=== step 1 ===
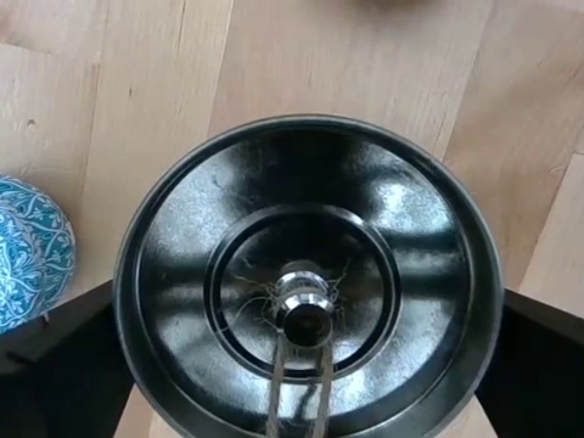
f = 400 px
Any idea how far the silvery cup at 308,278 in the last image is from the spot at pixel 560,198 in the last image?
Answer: 13.6 cm
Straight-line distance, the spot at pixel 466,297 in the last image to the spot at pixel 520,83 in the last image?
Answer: 11.1 cm
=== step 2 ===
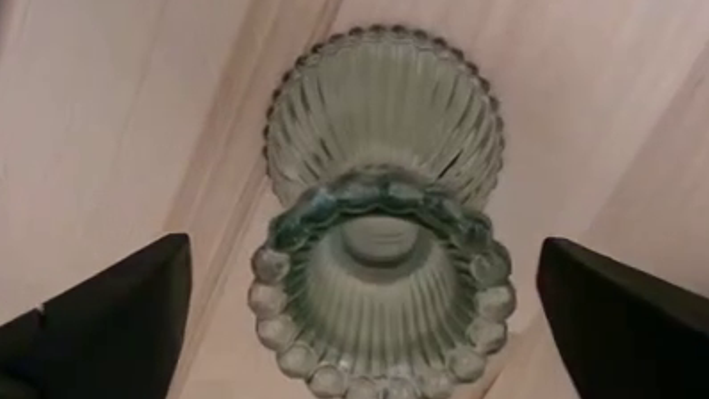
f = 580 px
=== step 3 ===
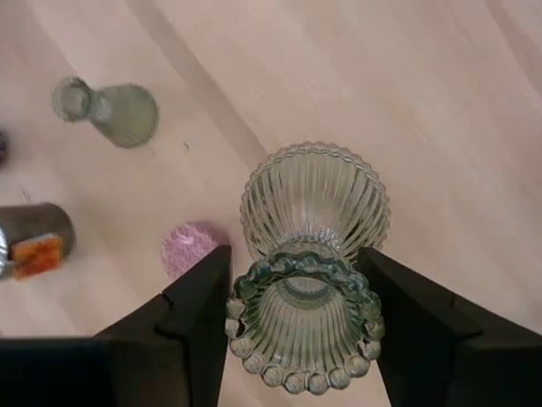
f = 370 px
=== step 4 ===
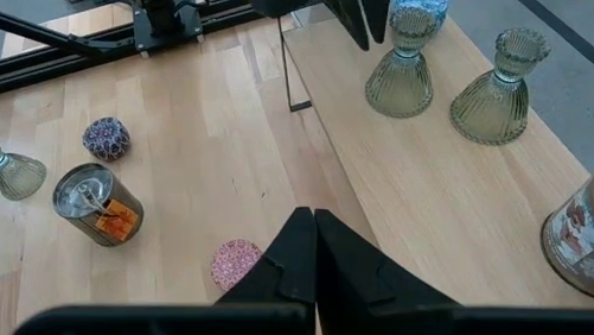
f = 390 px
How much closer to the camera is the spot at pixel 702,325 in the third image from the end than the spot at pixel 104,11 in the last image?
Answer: 70.7 cm
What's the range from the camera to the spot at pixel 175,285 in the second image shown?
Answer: 9.4 cm
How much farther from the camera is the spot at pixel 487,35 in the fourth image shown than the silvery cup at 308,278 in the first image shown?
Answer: 174.3 cm
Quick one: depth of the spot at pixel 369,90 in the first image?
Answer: 15.4 cm
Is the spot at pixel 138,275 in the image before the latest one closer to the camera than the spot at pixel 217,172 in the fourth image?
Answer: yes
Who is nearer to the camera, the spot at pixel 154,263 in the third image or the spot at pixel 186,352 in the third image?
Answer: the spot at pixel 186,352 in the third image
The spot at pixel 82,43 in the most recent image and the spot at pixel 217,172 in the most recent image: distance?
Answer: 36.8 cm
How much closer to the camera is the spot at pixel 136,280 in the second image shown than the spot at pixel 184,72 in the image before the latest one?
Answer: 30.4 cm
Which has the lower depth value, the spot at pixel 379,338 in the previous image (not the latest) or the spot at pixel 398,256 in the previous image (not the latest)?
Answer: the spot at pixel 379,338 in the previous image (not the latest)
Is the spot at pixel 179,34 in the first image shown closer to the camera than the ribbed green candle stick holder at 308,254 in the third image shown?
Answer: no
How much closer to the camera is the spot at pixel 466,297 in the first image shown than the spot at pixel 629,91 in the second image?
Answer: 7.9 cm
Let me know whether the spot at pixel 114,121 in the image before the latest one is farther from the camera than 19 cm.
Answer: yes
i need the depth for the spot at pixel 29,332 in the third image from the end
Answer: 6.6 cm
